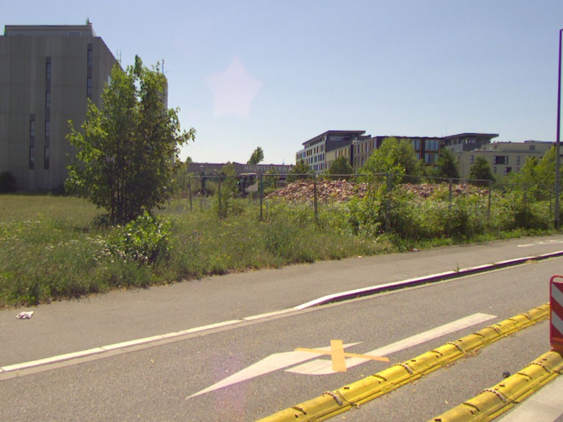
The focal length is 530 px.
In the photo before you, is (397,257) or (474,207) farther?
(474,207)

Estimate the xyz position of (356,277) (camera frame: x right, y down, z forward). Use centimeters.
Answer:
(124, 109, 947)

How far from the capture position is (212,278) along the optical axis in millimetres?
8752

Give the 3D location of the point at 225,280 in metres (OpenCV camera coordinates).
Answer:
(-0.93, 1.09, 8.73)

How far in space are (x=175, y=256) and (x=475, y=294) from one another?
4.77m

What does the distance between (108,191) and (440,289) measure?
1025 centimetres

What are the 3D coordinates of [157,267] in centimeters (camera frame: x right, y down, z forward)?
(-202, 89, 844)

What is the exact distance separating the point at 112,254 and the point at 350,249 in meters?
6.14

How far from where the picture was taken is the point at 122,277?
7803mm

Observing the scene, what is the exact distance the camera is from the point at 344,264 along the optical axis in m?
11.2

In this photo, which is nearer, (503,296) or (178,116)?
(503,296)

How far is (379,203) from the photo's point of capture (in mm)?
15205

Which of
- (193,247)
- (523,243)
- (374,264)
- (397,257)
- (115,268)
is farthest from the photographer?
(523,243)

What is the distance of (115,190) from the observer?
17.3 meters

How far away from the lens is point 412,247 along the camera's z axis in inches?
577

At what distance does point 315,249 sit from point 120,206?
23.7 ft

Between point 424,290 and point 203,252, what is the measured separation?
12.1 feet

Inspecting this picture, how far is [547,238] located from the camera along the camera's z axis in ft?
66.9

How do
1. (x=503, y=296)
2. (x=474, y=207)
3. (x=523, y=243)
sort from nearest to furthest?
(x=503, y=296), (x=523, y=243), (x=474, y=207)

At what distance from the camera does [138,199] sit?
1553 centimetres

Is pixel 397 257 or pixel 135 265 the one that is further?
pixel 397 257

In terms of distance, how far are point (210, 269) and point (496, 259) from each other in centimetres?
722

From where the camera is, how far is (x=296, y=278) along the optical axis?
357 inches
